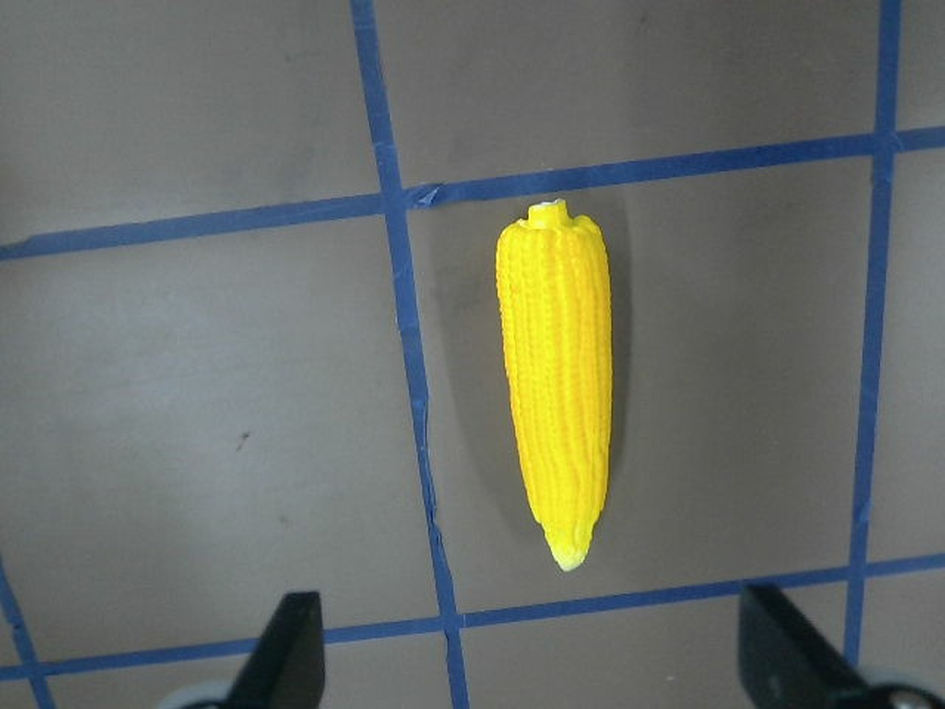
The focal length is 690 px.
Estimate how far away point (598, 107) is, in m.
0.314
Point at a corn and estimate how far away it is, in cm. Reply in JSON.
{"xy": [552, 281], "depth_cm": 29.3}
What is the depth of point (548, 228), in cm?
29.5
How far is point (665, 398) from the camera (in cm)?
35.8
